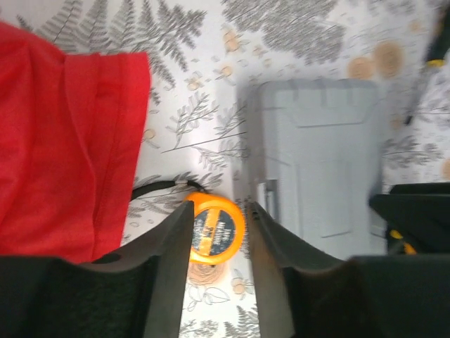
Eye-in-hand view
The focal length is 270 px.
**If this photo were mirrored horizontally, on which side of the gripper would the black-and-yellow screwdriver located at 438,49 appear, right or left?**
Left.

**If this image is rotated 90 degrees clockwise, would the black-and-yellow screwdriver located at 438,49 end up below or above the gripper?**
Below.

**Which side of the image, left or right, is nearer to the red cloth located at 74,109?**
Left.

